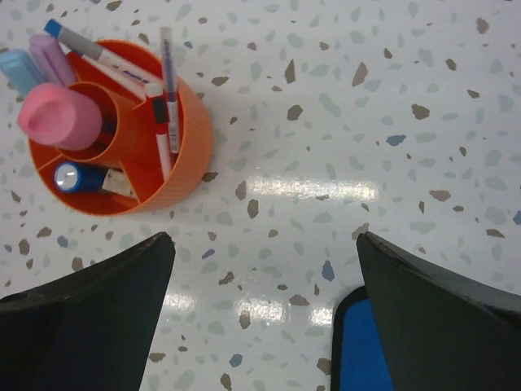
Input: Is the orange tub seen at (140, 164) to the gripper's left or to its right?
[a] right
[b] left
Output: b
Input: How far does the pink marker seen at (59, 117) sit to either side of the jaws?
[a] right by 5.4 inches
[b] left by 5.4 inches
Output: b
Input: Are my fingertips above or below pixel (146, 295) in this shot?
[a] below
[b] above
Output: b
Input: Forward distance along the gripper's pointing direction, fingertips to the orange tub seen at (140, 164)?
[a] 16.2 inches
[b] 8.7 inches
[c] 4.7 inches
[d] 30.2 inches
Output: c
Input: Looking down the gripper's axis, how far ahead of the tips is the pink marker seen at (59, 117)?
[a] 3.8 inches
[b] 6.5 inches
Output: a
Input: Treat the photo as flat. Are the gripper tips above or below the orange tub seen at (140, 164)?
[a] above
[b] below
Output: b
